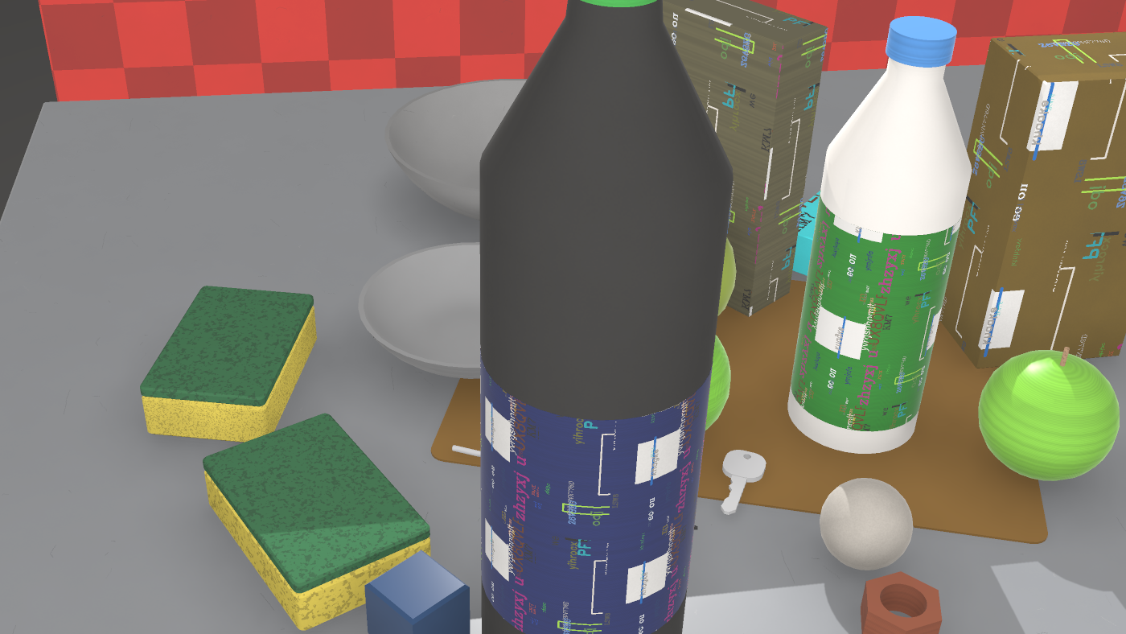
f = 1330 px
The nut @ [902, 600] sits 606 mm from the camera.
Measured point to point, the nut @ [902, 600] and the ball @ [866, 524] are 38 mm apart.
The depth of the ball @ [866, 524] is 606 mm.
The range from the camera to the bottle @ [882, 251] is 636 mm.
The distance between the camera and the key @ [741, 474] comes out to 681 mm.
